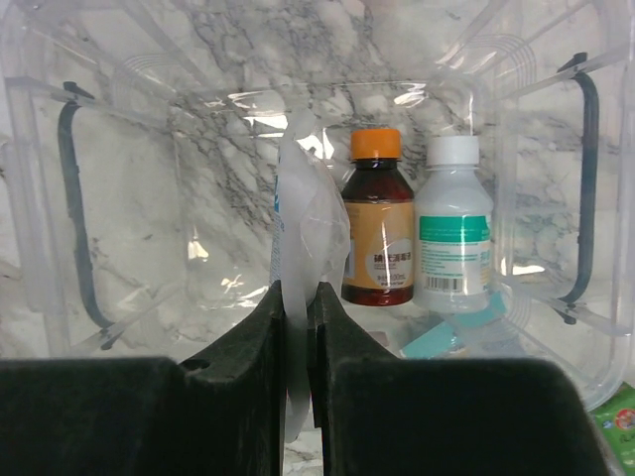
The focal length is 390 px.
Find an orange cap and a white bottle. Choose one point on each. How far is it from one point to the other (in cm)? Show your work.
Orange cap: at (369, 143), depth: about 21.5 cm
White bottle: at (452, 203), depth: about 21.4 cm
Offset in the image plane: about 5.7 cm
Depth offset = 21.5 - 21.4 = 0.1 cm
Distance = sqrt(offset in the image plane^2 + depth offset^2) = sqrt(5.7^2 + 0.1^2) = 5.7 cm
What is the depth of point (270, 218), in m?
0.258
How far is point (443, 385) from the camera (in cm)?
3.3
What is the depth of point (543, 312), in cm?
26.8
